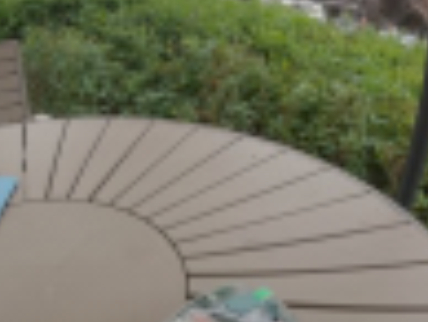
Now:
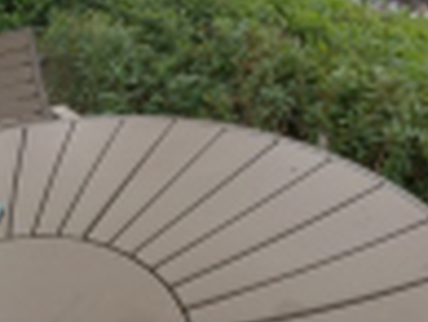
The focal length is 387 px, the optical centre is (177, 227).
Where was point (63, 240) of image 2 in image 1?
[73, 203]
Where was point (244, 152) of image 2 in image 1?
[214, 143]
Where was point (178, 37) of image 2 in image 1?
[148, 54]
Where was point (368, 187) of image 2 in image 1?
[319, 169]
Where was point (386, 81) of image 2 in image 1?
[344, 95]
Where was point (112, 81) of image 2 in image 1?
[83, 96]
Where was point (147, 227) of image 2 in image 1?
[142, 192]
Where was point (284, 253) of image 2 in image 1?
[251, 210]
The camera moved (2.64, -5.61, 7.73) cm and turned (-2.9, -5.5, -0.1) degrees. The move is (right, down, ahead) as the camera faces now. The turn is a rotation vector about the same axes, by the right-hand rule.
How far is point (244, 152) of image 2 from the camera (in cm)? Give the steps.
Same point in image 1: (214, 143)
Lens distortion: small
Corrected for the turn = (214, 143) rotated by (2.9, 5.5, 0.1) degrees = (253, 121)
Shift in y = 121 − 152 = -31 px
Pixels from centre = 121 − 227 = -106 px
Depth = (focal length × move down − pixels from centre × move ahead) / shift = (387 × (-5.61) − (-106) × 7.73) / (-31) = (-2171.07 − (-819.38)) / (-31) = -1351.69 / (-31) = 43.6 cm
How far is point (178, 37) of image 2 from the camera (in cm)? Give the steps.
Same point in image 1: (148, 54)
Lens distortion: too large to triangulate
Depth by eye ≈ 222.0 cm
